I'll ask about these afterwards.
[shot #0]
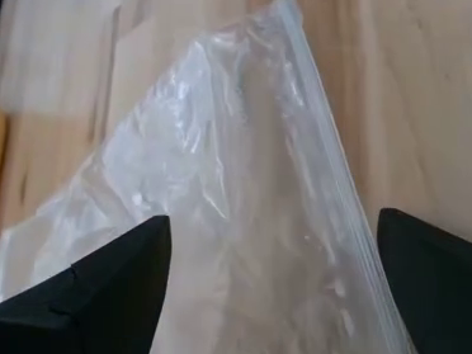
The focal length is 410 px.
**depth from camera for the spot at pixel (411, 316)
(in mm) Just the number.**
90

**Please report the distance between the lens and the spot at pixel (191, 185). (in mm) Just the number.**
188

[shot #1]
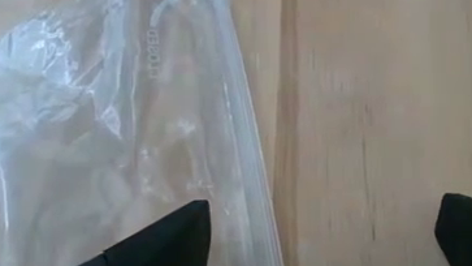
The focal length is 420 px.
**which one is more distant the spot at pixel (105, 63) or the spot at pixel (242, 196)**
spot at pixel (105, 63)

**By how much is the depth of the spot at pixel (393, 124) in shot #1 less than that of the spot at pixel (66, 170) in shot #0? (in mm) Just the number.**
174

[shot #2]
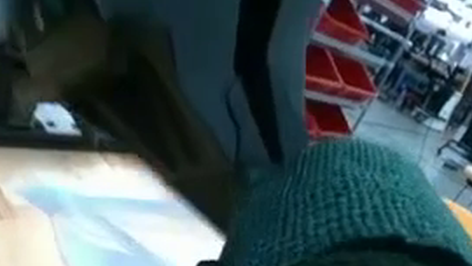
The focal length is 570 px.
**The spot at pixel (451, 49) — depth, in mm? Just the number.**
4748

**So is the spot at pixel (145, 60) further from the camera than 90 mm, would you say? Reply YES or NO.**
YES

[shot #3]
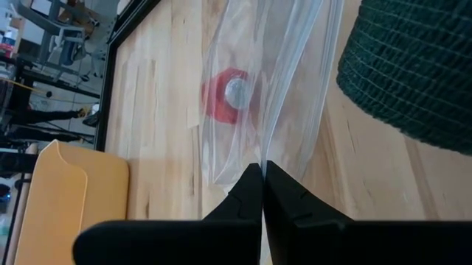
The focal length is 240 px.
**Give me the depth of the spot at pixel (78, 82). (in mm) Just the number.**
3476

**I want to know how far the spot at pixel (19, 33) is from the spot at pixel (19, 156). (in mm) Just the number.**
2736

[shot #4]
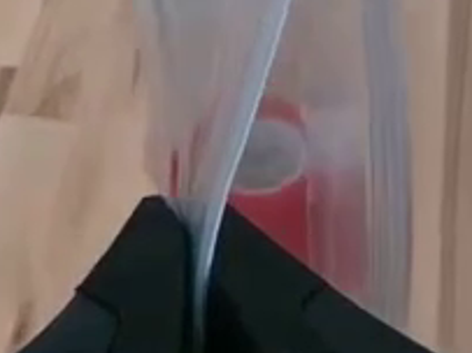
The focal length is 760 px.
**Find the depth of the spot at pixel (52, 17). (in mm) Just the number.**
434

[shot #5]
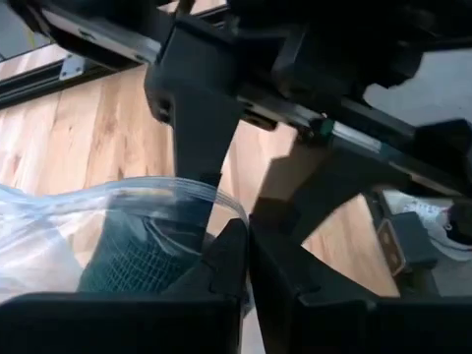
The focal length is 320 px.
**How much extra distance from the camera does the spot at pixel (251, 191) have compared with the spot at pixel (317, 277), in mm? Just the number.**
331

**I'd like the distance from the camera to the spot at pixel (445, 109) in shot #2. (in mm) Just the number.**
4814

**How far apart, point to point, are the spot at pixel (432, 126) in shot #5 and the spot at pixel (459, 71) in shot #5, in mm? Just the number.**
1732

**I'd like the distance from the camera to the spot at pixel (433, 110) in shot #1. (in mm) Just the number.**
119

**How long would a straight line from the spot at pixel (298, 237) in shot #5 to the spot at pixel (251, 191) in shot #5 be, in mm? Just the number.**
269

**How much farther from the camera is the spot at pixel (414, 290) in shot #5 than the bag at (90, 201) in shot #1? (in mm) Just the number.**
139

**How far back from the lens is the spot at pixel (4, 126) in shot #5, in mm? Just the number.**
605

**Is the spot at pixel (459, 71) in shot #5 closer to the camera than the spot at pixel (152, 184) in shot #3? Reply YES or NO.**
NO

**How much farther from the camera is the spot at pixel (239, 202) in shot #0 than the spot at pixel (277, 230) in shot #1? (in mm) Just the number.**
46

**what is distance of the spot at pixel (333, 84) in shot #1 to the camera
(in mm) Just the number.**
134

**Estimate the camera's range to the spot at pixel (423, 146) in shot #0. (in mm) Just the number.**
119

